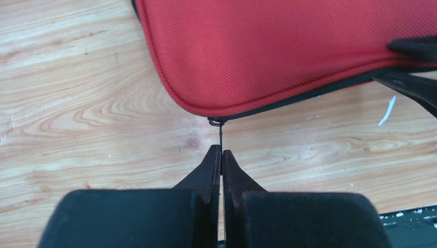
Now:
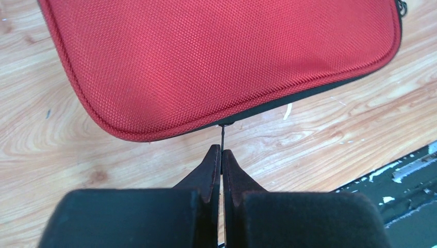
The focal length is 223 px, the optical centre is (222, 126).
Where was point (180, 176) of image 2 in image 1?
[264, 158]
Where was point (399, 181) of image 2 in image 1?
out of view
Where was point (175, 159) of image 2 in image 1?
[263, 142]
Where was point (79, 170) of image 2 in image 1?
[178, 134]
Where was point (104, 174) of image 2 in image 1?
[197, 142]
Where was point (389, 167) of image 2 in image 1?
out of view
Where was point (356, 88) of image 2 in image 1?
out of view
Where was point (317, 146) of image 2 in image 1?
[408, 160]
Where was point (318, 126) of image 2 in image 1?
[415, 139]
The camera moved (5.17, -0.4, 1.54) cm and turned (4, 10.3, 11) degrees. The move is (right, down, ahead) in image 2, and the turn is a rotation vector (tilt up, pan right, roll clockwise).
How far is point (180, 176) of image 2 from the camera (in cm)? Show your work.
In image 1: (264, 158)
Lens distortion: small
Without the rotation = (264, 158) rotated by (-4, -10.3, -11) degrees = (231, 168)
Shift in x = 231 - 180 = 51 px
Pixels from centre = 231 - 222 = 9 px
Depth = (focal length * move right - pixels from centre * move ahead) / shift = (223 * 5.17 - 9 * 1.54) / 51 = (1152.91 - 13.86) / 51 = 1139.05 / 51 = 22.3 cm
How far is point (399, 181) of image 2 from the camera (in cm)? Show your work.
In image 1: out of view, so can't triangulate
Estimated depth: about 26.6 cm
